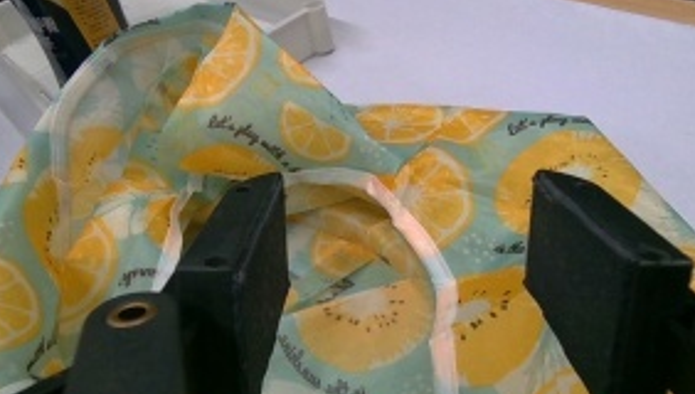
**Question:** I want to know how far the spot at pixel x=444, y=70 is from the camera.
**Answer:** Estimated at 13.8 inches.

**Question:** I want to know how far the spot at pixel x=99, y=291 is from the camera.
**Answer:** Estimated at 7.8 inches.

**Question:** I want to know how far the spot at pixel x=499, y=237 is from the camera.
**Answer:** Estimated at 7.1 inches.

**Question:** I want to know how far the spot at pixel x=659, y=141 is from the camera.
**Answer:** Estimated at 10.5 inches.

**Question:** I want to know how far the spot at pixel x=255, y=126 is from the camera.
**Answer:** Estimated at 8.7 inches.

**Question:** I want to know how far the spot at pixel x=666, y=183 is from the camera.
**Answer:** Estimated at 9.7 inches.

